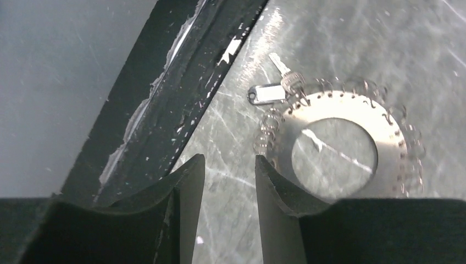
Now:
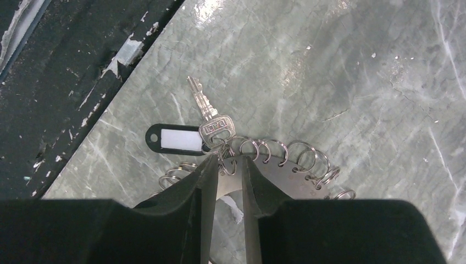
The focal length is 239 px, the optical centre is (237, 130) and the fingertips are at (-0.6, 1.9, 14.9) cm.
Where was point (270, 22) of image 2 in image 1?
[314, 11]
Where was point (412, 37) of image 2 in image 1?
out of view
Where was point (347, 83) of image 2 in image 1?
[374, 34]
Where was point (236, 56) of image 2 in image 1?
[297, 35]
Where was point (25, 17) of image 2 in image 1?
[178, 41]
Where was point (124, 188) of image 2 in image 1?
[234, 136]
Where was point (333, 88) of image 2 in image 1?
[365, 39]
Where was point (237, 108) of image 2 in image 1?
[303, 66]
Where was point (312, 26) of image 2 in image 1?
[341, 6]
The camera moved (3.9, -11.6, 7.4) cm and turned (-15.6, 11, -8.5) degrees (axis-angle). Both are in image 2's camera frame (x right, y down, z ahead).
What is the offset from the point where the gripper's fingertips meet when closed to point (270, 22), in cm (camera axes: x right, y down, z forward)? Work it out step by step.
Match in image 1: (314, 11)
Lens distortion: small
With the camera's turn undone = (314, 11) rotated by (15.6, -11, 8.5) degrees = (299, -63)
Disparity in y = -63 - 22 = -85 px
Pixels from centre = -63 - 130 = -193 px
Depth = (focal length * move down - pixels from centre * move ahead) / disparity = (239 * (-11.6) - (-193) * 7.4) / (-85) = (-2772.4 - (-1428.2)) / (-85) = -1344.2 / (-85) = 15.8 cm
Right of the camera = (x - centre x) * depth / focal length = (270 - 237) * 15.8 / 239 = 2.2 cm
Down from the camera = (y - centre y) * depth / focal length = (22 - 130) * 15.8 / 239 = -7.1 cm
Offset = (right, down, depth) - fingertips = (2.2, -7.1, 15.8) - (-0.6, 1.9, 14.9) = (2.8, -9.0, 0.9) cm
Is that point where the fingertips would close? no
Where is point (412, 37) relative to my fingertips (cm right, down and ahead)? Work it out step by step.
Match in image 1: out of view, so can't triangulate
Depth ≈ 15.7 cm
Right of the camera ≈ 11.7 cm
Down from the camera ≈ -6.2 cm
Offset = (right, down, depth) - fingertips = (11.7, -6.2, 15.7) - (-0.6, 1.9, 14.9) = (12.3, -8.1, 0.8) cm
Is that point where the fingertips would close? no
